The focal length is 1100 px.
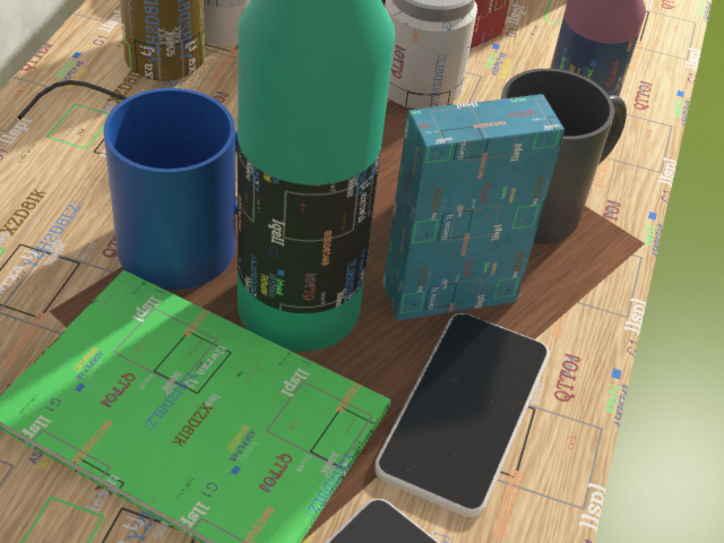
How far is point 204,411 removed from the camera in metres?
0.701

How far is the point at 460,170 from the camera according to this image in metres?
0.685

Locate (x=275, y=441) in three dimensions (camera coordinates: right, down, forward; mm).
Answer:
(-54, 107, 690)

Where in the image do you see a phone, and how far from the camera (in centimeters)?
(463,415), 71.9 centimeters

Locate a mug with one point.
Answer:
[172, 205]

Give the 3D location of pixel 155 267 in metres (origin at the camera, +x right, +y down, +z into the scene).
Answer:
(-0.145, -0.003, 0.767)

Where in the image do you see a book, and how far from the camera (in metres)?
(191, 416), 0.697 metres

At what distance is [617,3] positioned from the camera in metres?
0.855

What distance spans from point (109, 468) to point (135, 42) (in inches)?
15.79

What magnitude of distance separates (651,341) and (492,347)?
37.26 inches

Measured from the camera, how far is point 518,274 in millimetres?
779

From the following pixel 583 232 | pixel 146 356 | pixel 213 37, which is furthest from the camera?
pixel 213 37

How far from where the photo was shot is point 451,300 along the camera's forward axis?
77.9cm

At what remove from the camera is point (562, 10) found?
3.500 feet

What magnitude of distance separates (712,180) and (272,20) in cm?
147.0

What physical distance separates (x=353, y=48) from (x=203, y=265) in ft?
0.805

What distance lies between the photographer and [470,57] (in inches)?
39.50

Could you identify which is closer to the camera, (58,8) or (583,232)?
(583,232)

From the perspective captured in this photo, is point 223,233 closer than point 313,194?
No

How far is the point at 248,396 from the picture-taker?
712 millimetres
